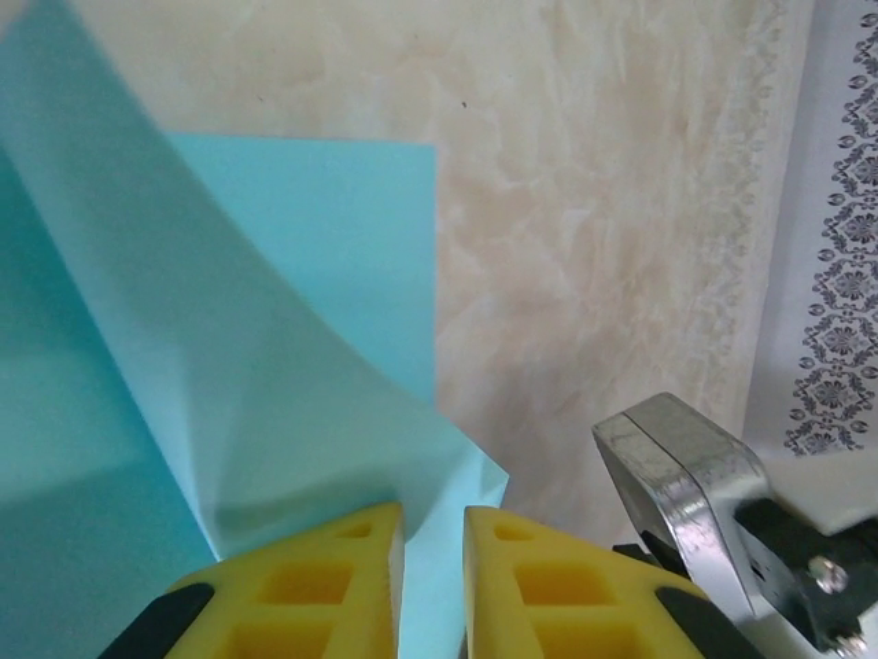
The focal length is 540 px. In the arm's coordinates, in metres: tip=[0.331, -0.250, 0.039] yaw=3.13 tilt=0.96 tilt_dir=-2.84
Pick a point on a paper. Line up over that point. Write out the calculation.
Paper: at (281, 433)
Where the gripper would land: (418, 524)
Error right in the picture ~ -0.024 m
Error up in the picture ~ 0.024 m
Picture right, in the arm's axes = (cos(yaw), sin(yaw)) = (cos(3.13), sin(3.13)) = (-1.000, 0.012)
Picture up, in the arm's axes = (-sin(yaw), cos(yaw)) = (-0.012, -1.000)
Move = error right * picture right + error up * picture up = -0.024 * (-1.000, 0.012) + 0.024 * (-0.012, -1.000) = (0.024, -0.024) m
New position = tip + move = (0.331, -0.250) + (0.024, -0.024) = (0.355, -0.274) m
Distance to move = sqrt(0.024**2 + (-0.024)**2) = 0.034 m
Lined up before the move (within 0.02 m)? 0.034 >= 0.02, so no
